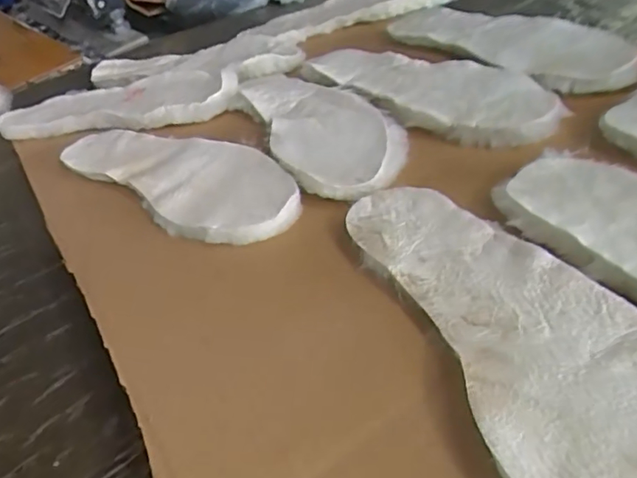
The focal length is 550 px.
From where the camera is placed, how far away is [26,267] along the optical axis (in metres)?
0.491

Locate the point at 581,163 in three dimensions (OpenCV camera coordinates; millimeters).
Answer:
(168, -48, 349)

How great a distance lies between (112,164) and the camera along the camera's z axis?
497mm

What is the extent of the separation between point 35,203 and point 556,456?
1.650 ft

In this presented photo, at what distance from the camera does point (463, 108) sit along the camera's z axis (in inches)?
17.15

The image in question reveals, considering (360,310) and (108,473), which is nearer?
(360,310)

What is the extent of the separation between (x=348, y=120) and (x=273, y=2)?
1.524ft

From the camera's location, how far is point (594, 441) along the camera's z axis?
0.212 meters

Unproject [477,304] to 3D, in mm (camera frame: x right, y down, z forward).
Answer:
(82, 34, 282)

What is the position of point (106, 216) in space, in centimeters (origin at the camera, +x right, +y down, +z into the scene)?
(-18.0, -1.9, 46.4)

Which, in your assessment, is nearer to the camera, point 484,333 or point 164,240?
point 484,333

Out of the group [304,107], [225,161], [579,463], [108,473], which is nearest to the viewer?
[579,463]

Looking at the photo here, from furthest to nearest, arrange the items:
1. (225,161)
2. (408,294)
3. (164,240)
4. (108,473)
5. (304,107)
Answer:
1. (304,107)
2. (225,161)
3. (164,240)
4. (108,473)
5. (408,294)

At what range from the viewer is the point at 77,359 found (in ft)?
1.372

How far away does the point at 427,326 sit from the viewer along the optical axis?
0.291 m

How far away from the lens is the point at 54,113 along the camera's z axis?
61.2 centimetres

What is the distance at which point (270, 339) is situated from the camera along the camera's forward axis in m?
0.319

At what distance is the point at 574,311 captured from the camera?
26.2 cm

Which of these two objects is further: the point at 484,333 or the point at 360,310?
the point at 360,310

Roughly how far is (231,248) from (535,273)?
0.204 metres

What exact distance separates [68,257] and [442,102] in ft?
1.091

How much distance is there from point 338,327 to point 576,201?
0.512ft

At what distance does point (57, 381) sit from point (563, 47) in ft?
1.624
